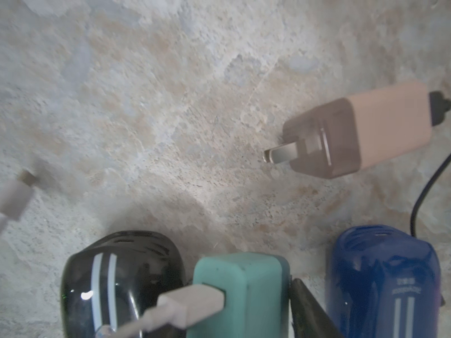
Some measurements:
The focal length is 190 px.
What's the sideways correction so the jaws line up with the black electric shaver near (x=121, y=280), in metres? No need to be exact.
left: 0.05

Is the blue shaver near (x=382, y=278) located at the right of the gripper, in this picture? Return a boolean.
true

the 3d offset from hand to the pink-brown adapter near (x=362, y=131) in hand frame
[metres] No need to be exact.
right: 0.04, up: 0.07, forward: 0.01

